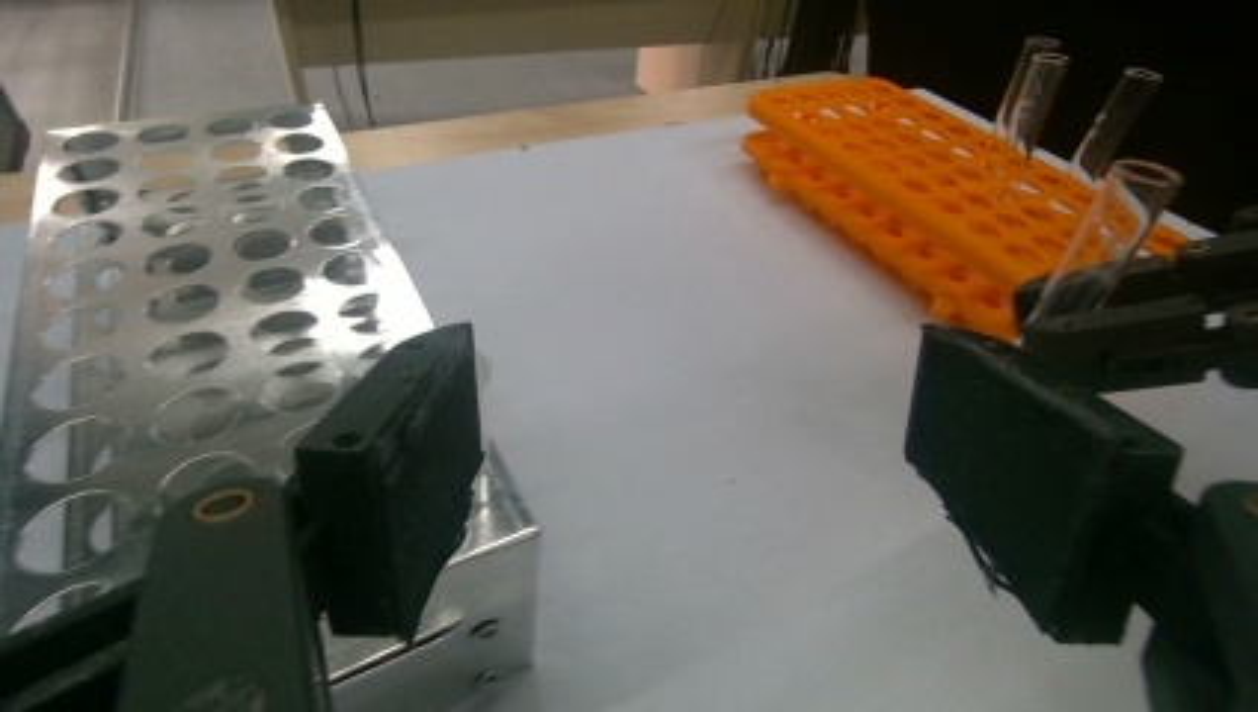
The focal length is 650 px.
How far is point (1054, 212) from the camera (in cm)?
33.4
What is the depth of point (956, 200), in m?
0.33
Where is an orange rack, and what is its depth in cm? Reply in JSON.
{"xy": [962, 215], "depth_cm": 32.7}
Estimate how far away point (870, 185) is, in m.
0.35
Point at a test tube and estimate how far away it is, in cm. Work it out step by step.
Position in the image: (1137, 188)
Opposite edges: (1077, 229), (1126, 261)
Apparent size = √((1126 - 1077)² + (261 - 229)²) = 59 px
True size ≈ 1.5 cm
Depth = focal length × true size / apparent size = 650 × 1.5 / 59 = 16.5 cm
